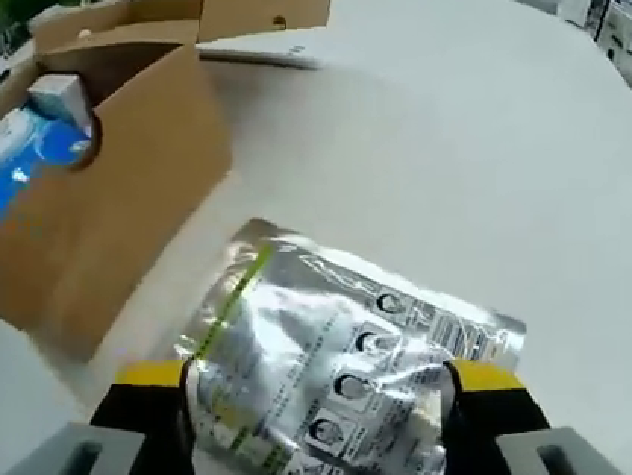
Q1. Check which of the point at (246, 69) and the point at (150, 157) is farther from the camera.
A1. the point at (246, 69)

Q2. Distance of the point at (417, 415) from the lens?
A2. about 11.6 centimetres

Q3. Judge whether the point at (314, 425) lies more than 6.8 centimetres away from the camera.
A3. yes

